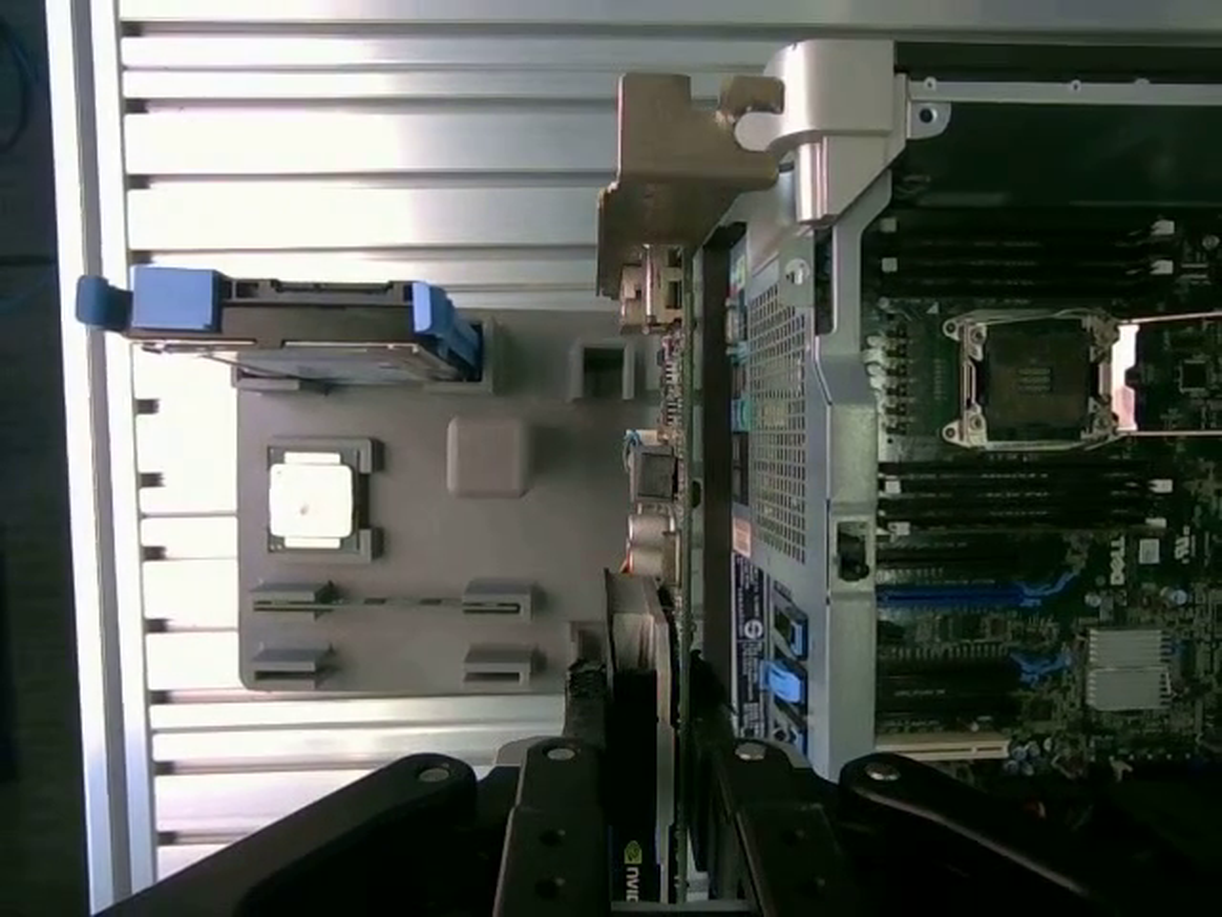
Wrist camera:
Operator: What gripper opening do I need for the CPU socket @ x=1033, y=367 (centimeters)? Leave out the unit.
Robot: 8.0
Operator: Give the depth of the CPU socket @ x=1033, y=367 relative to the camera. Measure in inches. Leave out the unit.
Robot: 15.8
